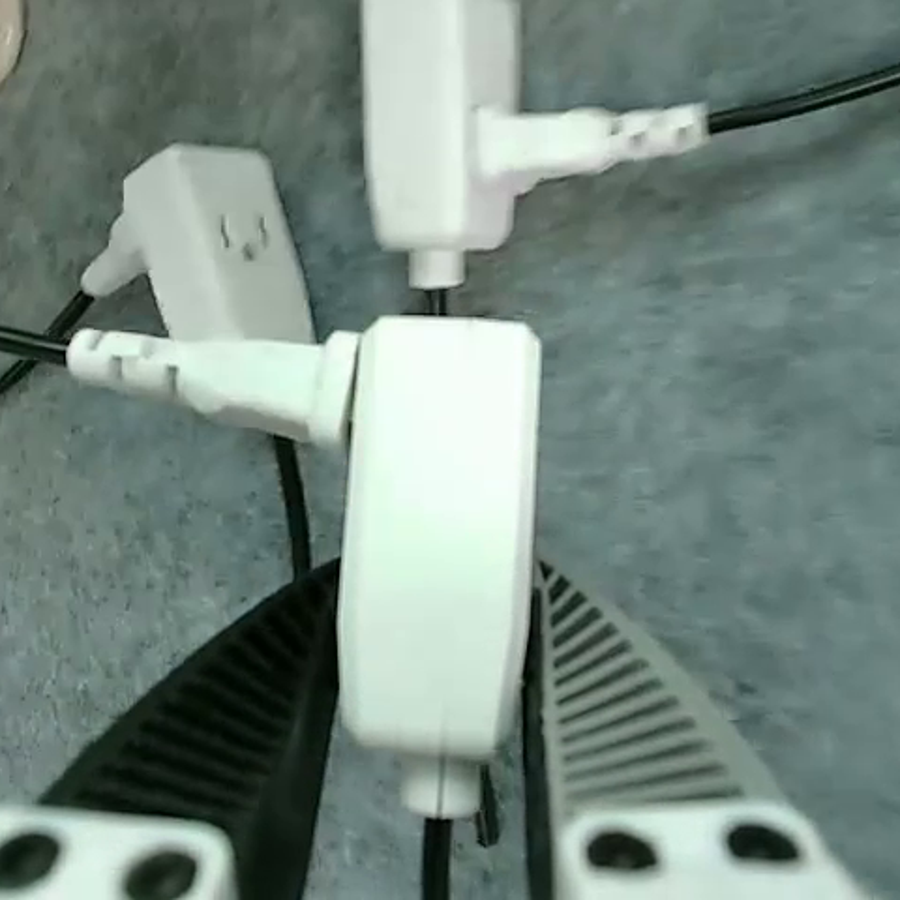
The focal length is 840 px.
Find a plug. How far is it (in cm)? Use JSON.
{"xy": [201, 224], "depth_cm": 17.0}
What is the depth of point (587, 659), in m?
0.10
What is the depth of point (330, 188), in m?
0.19
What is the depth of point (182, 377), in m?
0.13
